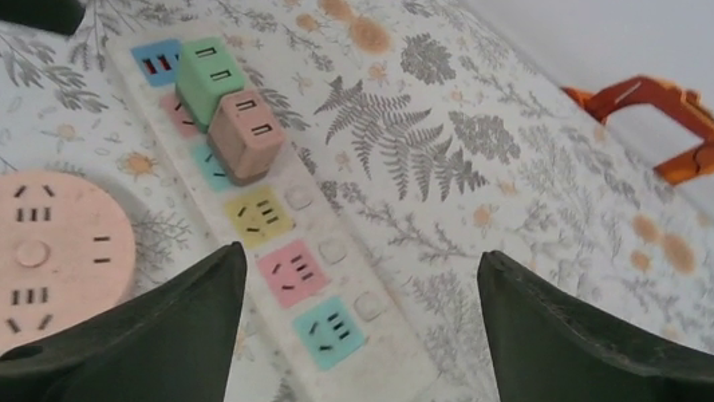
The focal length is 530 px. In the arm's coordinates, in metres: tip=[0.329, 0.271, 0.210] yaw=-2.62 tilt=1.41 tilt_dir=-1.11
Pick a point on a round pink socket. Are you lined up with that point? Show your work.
Round pink socket: pixel (35, 245)
Where the gripper would land, going straight down: (245, 386)
Gap right in the picture ≈ -0.123 m
Gap up in the picture ≈ 0.057 m
Picture right, in the arm's axes = (cos(yaw), sin(yaw)) = (cos(-2.62), sin(-2.62)) = (-0.867, -0.498)
Picture up, in the arm's axes = (-sin(yaw), cos(yaw)) = (0.498, -0.867)
Move = gap right * picture right + gap up * picture up = -0.123 * (-0.867, -0.498) + 0.057 * (0.498, -0.867) = (0.135, 0.012) m
Goal = tip + move = (0.329, 0.271) + (0.135, 0.012) = (0.464, 0.283) m
Length of the move = sqrt(0.135^2 + 0.012^2) = 0.136 m
Lined up (within 0.02 m)? 0.136 >= 0.02, so no
